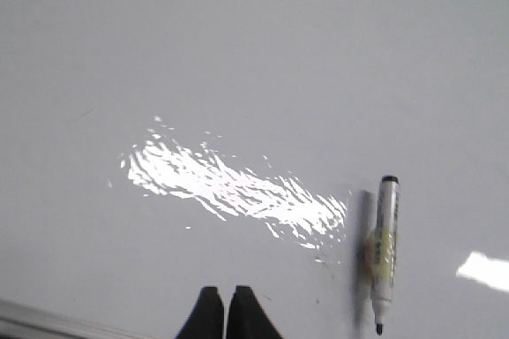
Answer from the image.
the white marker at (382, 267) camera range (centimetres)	33
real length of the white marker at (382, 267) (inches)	5
